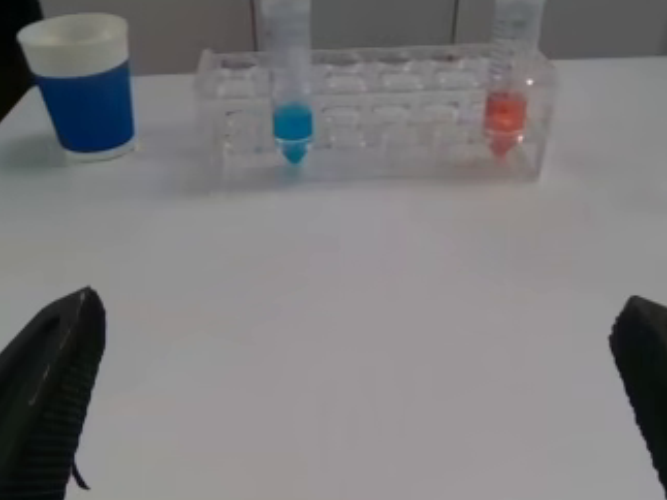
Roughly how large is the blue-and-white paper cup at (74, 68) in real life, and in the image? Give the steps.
Actual span ≈ 10.7 cm
Opposite edges: (71, 16), (80, 160)
Span in the image = √((80 - 71)² + (160 - 16)²) = 144 px
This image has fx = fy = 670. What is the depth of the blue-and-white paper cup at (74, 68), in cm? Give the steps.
Depth = focal length · actual span / span in the image = 670 · 10.7 / 144 = 49.8 cm
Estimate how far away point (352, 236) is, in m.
0.423
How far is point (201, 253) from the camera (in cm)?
41.5
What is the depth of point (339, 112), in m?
0.447
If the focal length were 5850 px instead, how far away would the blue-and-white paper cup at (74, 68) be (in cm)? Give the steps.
Depth = focal length · actual span / span in the image = 5850 · 10.7 / 144 = 434.7 cm
